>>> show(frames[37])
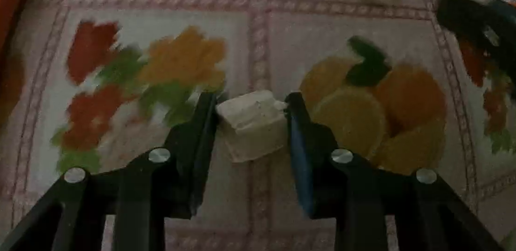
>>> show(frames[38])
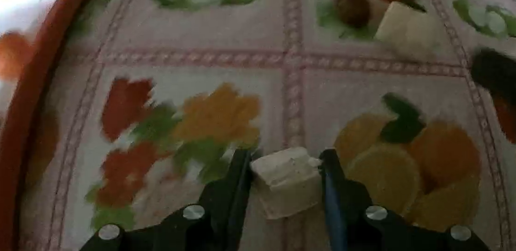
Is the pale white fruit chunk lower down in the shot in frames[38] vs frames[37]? Yes.
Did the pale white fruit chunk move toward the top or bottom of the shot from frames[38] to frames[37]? Top.
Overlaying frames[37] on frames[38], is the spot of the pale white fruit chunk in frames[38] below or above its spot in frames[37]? Below.
